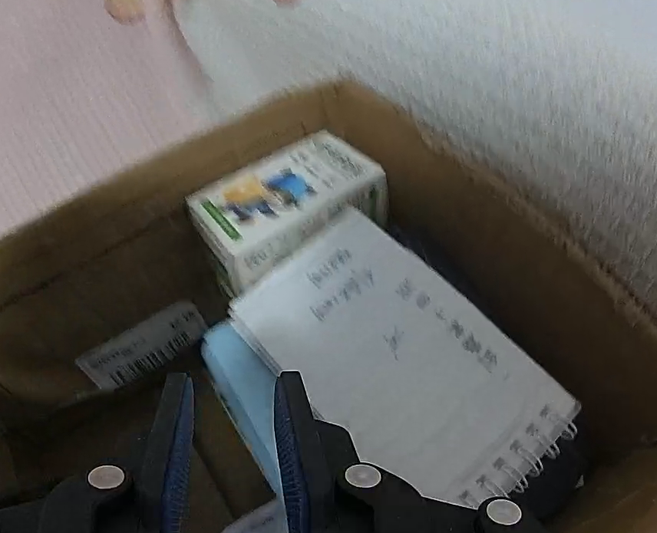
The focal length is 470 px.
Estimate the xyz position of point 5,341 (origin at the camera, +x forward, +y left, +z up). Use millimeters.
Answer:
(218, 178, -44)

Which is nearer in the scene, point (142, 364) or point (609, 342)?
point (609, 342)

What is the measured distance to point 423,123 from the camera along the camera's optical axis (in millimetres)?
235

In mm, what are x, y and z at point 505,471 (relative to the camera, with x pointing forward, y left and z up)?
(147, -65, -70)

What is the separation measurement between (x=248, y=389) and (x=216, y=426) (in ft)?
0.37

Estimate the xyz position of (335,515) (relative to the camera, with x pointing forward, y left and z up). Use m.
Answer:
(0.072, -0.003, -0.042)

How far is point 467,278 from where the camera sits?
0.22m

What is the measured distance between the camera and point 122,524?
0.07 meters

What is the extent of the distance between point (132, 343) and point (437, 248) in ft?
0.61

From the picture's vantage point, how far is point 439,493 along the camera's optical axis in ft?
0.48

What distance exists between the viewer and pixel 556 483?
0.489 ft

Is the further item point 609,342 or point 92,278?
point 92,278

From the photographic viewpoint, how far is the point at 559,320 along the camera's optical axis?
0.18m

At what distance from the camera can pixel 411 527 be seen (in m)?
0.07

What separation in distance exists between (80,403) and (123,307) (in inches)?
3.37

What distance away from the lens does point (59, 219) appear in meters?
0.20

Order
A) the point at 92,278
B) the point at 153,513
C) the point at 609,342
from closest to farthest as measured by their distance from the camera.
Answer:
the point at 153,513 < the point at 609,342 < the point at 92,278

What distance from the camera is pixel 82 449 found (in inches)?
10.98

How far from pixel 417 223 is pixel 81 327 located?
0.637 ft

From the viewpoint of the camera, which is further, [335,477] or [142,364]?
[142,364]

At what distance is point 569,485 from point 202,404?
233 millimetres

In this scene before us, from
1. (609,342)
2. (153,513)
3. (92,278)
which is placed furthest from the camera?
(92,278)

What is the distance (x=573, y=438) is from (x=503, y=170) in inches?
4.53
